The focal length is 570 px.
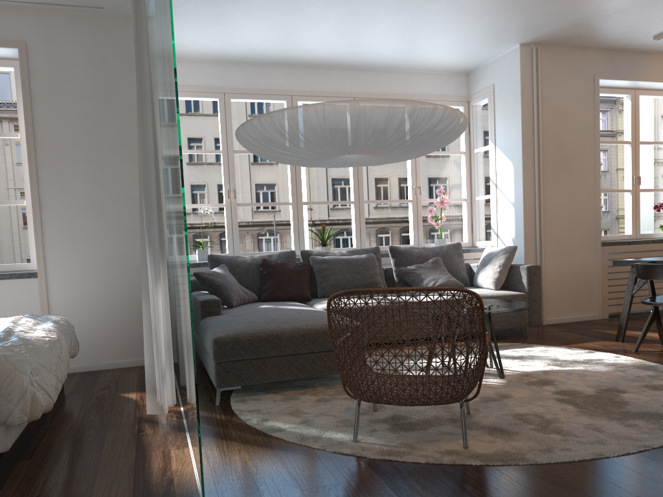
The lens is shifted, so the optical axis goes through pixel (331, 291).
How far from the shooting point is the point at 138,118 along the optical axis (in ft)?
9.69

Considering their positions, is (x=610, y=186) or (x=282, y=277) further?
(x=610, y=186)

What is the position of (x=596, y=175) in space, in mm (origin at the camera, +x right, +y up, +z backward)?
(2754, 1204, -5948)

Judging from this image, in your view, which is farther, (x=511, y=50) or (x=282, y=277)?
(x=511, y=50)

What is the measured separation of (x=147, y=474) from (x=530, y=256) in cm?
454

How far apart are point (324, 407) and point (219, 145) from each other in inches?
2341

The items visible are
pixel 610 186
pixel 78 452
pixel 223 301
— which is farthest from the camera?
pixel 610 186

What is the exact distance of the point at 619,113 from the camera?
181 feet

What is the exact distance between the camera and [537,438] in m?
2.53

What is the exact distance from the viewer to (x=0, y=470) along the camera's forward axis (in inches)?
89.7

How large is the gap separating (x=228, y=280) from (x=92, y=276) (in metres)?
1.07

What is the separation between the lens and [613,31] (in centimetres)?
537

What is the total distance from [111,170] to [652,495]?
418cm

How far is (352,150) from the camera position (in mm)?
3332

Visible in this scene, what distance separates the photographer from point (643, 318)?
19.7 feet

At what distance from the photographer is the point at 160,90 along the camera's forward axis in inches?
122

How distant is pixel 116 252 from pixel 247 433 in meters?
2.42

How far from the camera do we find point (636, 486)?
6.62ft

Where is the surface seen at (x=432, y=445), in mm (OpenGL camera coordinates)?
(442, -672, -2497)

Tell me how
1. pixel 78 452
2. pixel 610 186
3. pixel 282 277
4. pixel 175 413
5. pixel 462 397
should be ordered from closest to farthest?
pixel 462 397
pixel 78 452
pixel 175 413
pixel 282 277
pixel 610 186

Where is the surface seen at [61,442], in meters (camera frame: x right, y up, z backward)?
(-1.32, -0.74, -2.81)

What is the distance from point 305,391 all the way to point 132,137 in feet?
8.38
